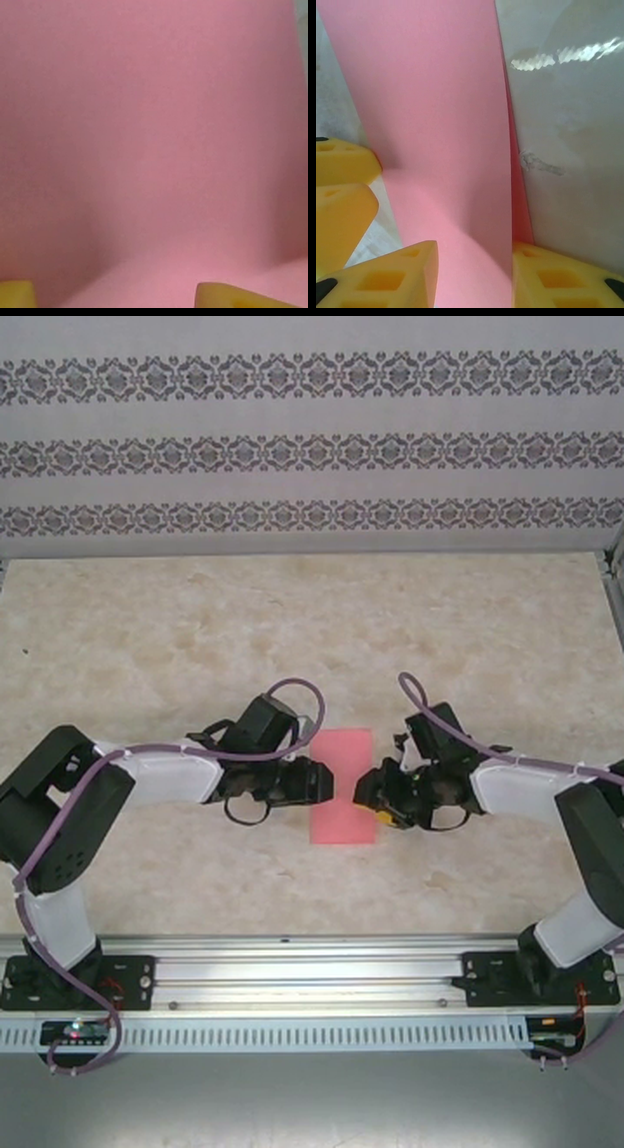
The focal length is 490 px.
From the viewpoint of this photo, the surface at 112,165 is 10.2 cm away.
The estimated distance from the sheet seen at 106,34 to the surface at 228,160 is 4.9 cm.
The camera's distance to the sheet seen at 106,34 comes out to 9.5 cm.
Judging by eye, the surface at 4,117 is 8.4 cm from the camera.
Along the camera's viewing axis, the surface at 111,66 is 9.7 cm out.
Checking the surface at 293,228 against the surface at 116,157, the one with less depth is the surface at 116,157.
